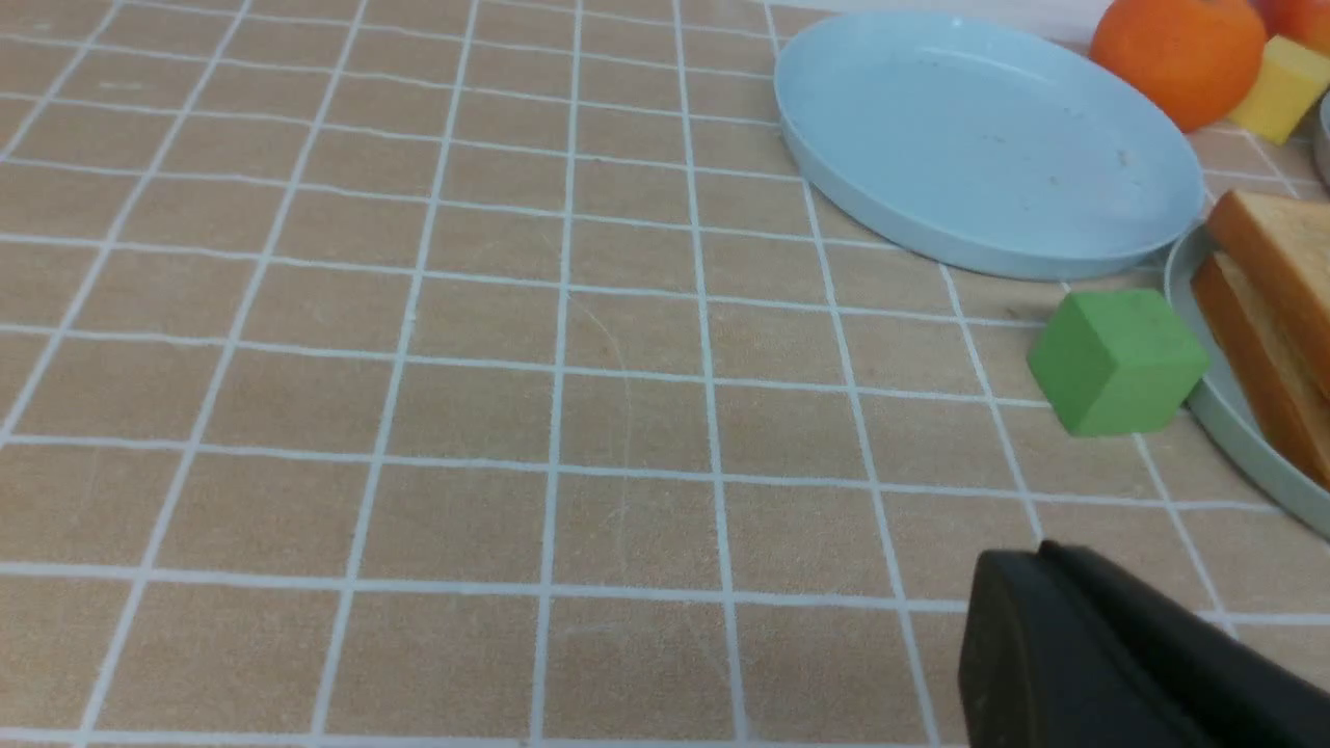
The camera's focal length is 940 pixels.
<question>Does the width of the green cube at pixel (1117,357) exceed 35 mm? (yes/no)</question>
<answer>yes</answer>
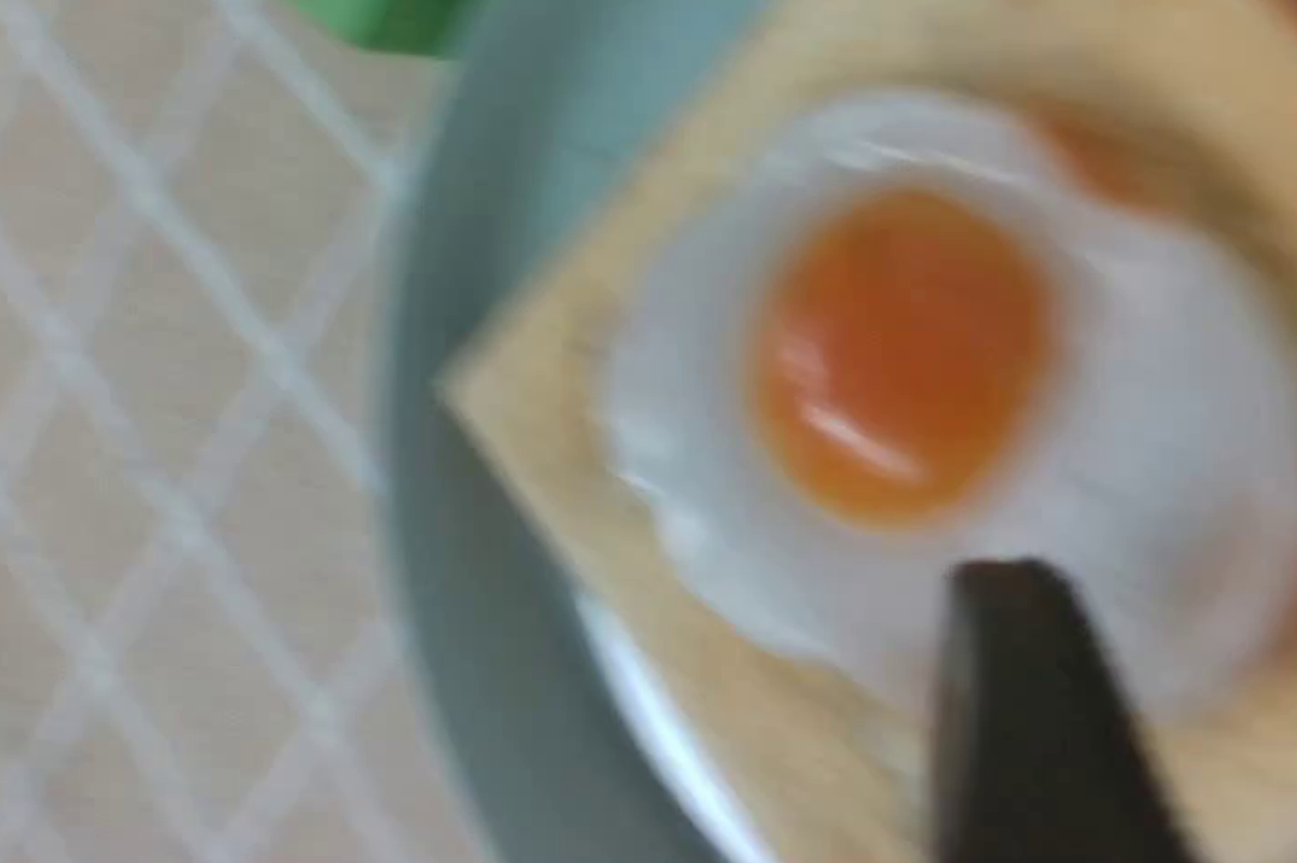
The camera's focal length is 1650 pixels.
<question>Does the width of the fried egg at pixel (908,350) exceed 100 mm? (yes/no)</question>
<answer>no</answer>
